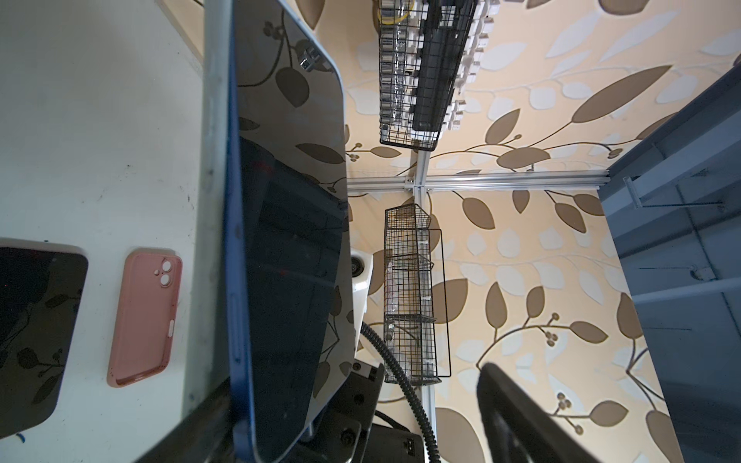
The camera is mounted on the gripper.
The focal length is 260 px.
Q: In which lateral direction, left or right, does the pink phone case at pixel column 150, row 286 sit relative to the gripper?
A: left
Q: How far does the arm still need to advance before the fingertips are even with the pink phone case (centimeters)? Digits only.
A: 21.8
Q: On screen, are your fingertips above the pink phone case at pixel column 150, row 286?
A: no
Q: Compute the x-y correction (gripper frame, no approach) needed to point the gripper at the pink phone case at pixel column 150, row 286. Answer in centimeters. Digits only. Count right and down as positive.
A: -29.6, 13.3
